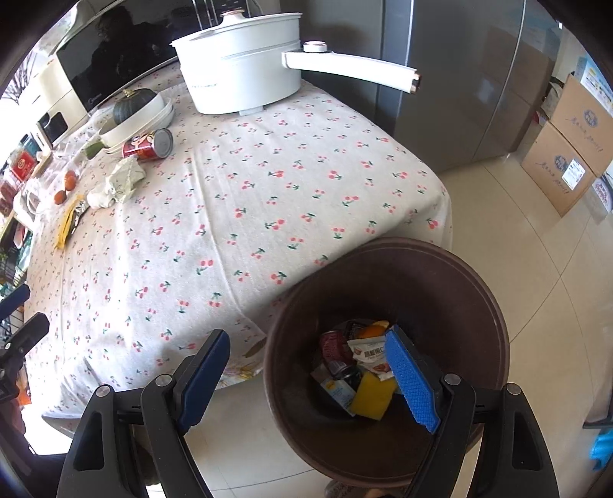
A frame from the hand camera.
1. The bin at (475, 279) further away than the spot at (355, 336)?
Nope
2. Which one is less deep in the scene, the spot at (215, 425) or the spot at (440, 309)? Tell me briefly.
The spot at (440, 309) is nearer the lens.
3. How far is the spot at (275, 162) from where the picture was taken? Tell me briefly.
0.264 metres or so.
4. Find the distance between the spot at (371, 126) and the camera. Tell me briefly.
Close to 0.292 metres.
